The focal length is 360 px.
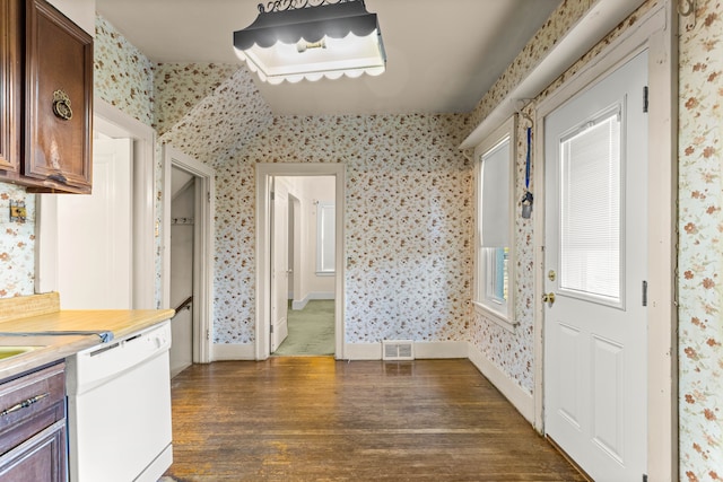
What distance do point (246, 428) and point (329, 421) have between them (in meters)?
0.55

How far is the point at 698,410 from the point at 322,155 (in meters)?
3.37

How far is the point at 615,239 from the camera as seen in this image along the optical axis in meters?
1.73

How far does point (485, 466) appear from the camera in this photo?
79.5 inches

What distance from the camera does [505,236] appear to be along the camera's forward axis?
9.91 ft

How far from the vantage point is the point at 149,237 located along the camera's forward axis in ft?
8.70

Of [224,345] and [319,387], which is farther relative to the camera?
[224,345]

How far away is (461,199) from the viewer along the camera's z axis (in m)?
3.86

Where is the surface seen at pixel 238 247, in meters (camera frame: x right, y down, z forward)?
(-1.29, 0.07, 3.83)

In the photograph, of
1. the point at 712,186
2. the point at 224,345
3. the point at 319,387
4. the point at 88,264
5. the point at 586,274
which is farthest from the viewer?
the point at 224,345

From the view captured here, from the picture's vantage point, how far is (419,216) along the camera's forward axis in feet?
12.6

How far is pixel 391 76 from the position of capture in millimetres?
2969

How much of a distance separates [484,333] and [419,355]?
76 centimetres

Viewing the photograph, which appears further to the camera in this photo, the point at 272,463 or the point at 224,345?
the point at 224,345

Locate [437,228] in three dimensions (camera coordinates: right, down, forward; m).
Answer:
(0.81, -0.13, 3.86)

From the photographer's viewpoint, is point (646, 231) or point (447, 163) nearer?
point (646, 231)

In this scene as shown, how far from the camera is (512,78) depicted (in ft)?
8.89

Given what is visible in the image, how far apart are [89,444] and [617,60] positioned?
272 centimetres

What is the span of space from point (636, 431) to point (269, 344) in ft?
10.6

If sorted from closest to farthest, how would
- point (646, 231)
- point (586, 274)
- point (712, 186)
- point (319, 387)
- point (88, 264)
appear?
point (712, 186) < point (646, 231) < point (586, 274) < point (88, 264) < point (319, 387)

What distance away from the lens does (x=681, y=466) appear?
1.35 metres

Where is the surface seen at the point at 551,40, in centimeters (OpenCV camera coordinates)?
(111, -117, 212)

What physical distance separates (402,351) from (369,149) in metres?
2.17
